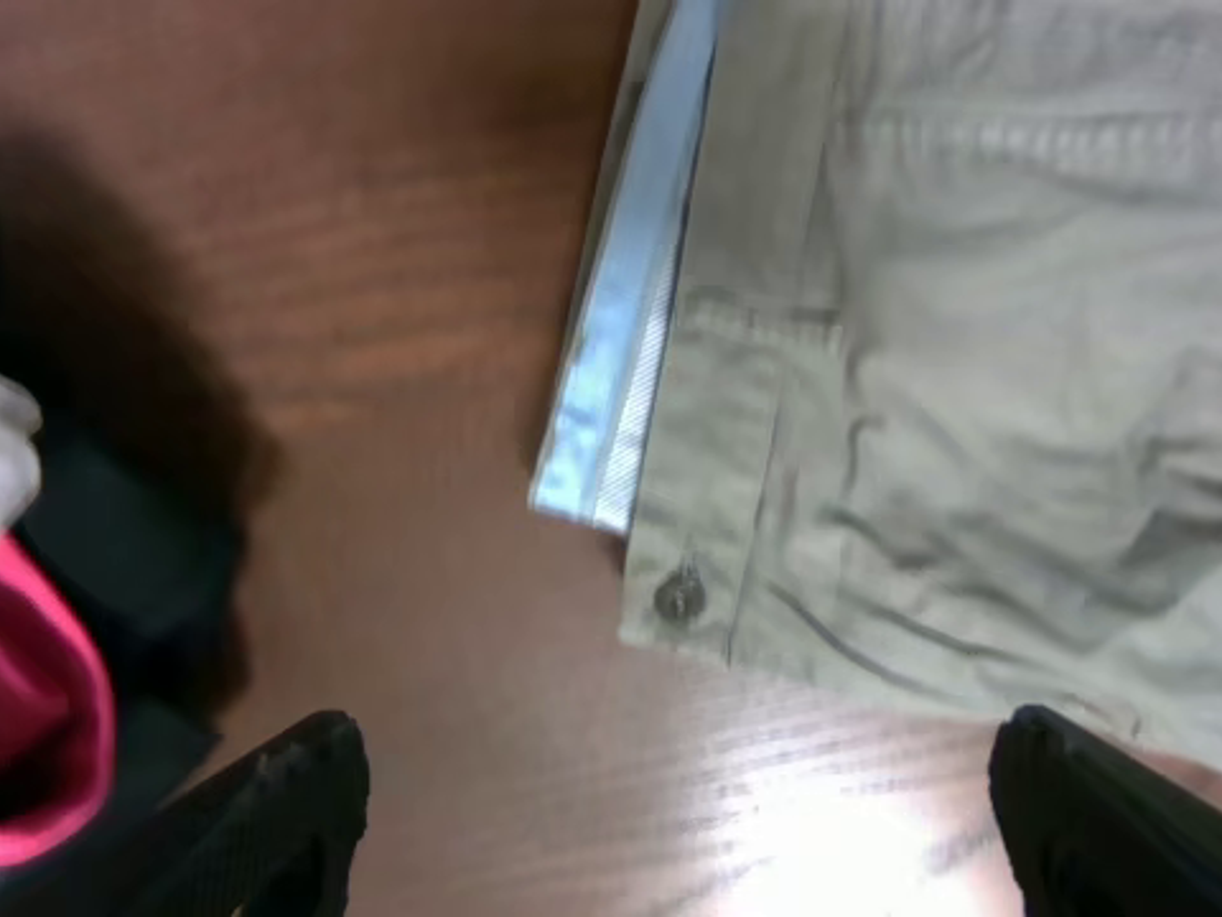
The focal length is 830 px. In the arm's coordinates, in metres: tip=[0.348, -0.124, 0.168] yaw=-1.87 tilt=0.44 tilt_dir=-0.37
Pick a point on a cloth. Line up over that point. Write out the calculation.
Cloth: at (1070, 457)
Spot straight below the gripper: (664, 556)
Gap right in the image ≈ 0.133 m
Gap up in the image ≈ 0.034 m
Image right, in the arm's axes = (cos(yaw), sin(yaw)) = (cos(-1.87), sin(-1.87)) = (-0.295, -0.956)
Image up, in the arm's axes = (-sin(yaw), cos(yaw)) = (0.956, -0.295)
Move = gap right · image right + gap up · image up = 0.133 · (-0.295, -0.956) + 0.034 · (0.956, -0.295) = (-0.007, -0.137) m
New position = tip + move = (0.348, -0.124) + (-0.007, -0.137) = (0.341, -0.261) m
Length of the move = √((-0.007)² + (-0.137)²) = 0.137 m
Lined up already (within 0.02 m)? 0.137 ≥ 0.02, so no
